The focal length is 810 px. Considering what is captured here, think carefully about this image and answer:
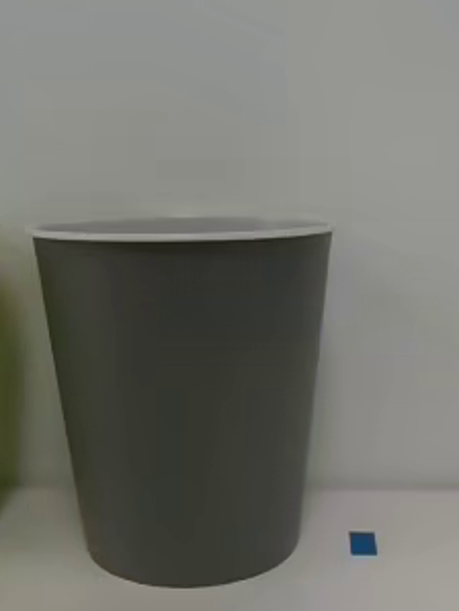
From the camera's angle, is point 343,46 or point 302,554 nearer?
point 302,554

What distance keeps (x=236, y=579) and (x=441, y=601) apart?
13.4 centimetres

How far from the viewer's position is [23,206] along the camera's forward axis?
653mm

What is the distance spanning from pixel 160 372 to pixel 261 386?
0.064 metres

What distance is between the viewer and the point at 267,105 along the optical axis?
62.7 centimetres

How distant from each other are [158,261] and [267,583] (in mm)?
229

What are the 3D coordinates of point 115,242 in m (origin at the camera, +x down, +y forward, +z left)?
(-0.034, 0.458, 0.063)

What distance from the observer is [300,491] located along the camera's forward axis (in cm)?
56.1

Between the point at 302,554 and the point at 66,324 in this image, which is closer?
the point at 66,324

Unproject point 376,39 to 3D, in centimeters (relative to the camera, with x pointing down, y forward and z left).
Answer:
(-19.4, 61.2, -10.9)

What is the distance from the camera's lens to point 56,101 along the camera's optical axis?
2.082 ft

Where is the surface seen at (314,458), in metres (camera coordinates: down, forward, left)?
(0.133, 0.686, -0.074)

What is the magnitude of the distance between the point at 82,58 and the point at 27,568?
0.377 metres

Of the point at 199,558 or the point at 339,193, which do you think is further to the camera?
the point at 339,193

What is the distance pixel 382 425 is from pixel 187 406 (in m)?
0.250

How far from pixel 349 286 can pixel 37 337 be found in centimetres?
26.1

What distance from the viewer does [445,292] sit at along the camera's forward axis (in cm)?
65.0

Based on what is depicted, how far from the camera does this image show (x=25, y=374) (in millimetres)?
681

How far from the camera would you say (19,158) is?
0.645 metres

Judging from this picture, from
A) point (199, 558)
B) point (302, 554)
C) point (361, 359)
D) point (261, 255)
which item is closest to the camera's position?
point (261, 255)

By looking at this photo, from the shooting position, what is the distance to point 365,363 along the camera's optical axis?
2.187 feet

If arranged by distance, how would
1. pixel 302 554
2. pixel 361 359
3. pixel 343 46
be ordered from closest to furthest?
1. pixel 302 554
2. pixel 343 46
3. pixel 361 359

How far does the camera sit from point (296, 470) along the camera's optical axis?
1.786ft
